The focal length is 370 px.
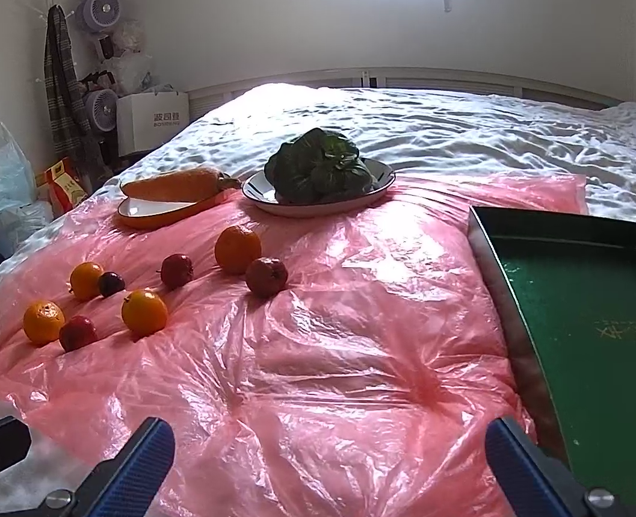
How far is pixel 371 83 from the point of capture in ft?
6.12

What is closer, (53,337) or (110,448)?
(110,448)

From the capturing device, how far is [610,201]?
0.39 metres

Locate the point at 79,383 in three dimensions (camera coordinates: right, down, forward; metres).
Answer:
(-0.161, 0.077, 0.200)

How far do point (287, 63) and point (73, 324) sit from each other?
2.00 metres

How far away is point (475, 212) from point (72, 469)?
360 mm

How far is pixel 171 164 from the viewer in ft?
2.20

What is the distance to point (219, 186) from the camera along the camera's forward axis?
0.48m

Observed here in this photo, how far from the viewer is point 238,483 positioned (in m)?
0.14

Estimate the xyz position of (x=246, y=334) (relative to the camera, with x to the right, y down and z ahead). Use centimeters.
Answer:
(-4.6, 4.8, 23.1)

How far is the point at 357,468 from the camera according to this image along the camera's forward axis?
0.14 metres

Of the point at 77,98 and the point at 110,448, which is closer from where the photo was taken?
the point at 110,448

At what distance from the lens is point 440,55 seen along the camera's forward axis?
5.564 feet

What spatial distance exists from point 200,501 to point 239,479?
2.1cm

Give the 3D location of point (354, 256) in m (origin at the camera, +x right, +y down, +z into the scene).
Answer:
(0.029, -0.002, 0.297)

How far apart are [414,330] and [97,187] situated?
199.2 cm

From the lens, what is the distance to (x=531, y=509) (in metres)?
0.06

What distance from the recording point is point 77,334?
0.24m

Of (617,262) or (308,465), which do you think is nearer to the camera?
(308,465)

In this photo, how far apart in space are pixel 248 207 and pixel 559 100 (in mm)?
2041

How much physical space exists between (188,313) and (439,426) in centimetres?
20.3

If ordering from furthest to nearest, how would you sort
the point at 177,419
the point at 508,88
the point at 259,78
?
the point at 259,78
the point at 508,88
the point at 177,419

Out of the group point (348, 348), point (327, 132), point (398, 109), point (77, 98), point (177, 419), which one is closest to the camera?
point (177, 419)
